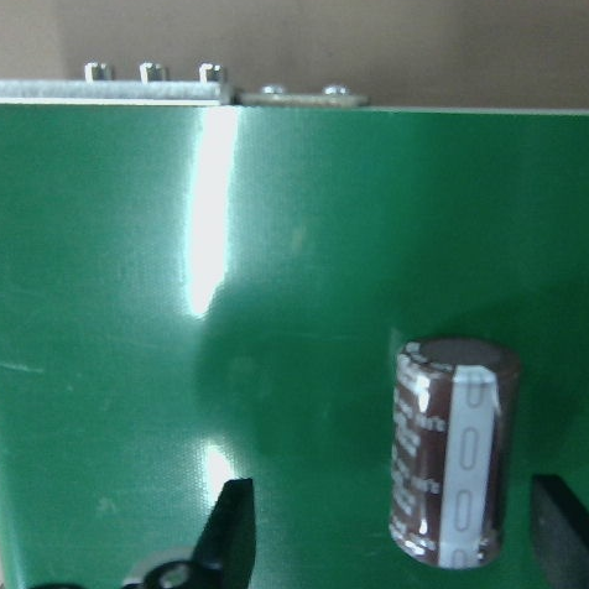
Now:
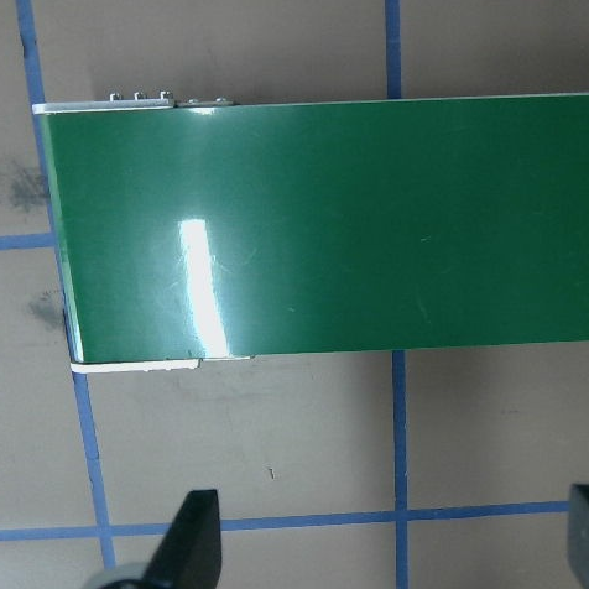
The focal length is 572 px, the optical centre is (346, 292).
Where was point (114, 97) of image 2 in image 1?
[95, 72]
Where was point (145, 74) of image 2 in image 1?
[166, 26]
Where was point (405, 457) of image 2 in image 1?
out of view
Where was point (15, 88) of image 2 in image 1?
out of view
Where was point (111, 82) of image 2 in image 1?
[101, 36]
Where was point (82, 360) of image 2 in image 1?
out of view
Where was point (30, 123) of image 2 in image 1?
out of view
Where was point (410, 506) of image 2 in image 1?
out of view
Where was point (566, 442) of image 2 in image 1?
out of view
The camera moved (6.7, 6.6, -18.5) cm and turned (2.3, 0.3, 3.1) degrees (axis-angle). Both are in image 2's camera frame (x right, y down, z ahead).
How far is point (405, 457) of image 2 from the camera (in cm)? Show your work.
Same point in image 1: out of view, so can't triangulate
Estimated depth ~ 45.5 cm
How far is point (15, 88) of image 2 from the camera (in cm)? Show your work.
Same point in image 1: out of view, so can't triangulate
Estimated depth ~ 38.6 cm
